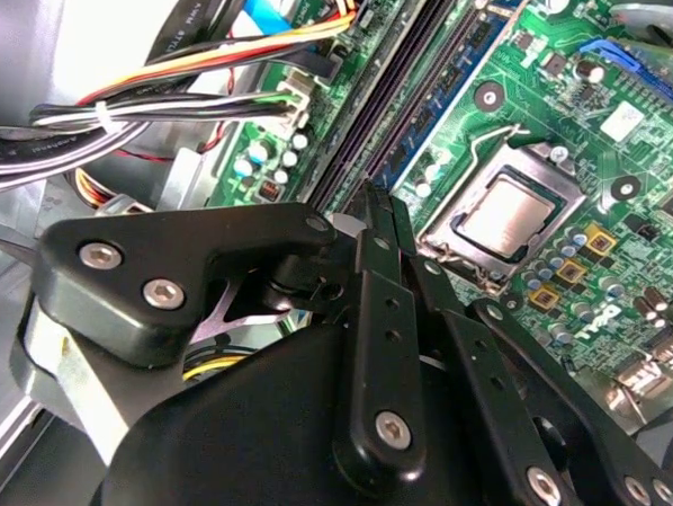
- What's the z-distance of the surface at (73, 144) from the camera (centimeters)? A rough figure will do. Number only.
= 14
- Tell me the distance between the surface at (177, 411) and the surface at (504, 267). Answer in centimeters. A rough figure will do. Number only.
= 18
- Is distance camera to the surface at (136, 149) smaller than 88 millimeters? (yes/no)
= No
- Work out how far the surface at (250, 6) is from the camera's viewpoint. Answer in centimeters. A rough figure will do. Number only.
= 13
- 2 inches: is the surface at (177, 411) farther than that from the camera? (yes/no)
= Yes
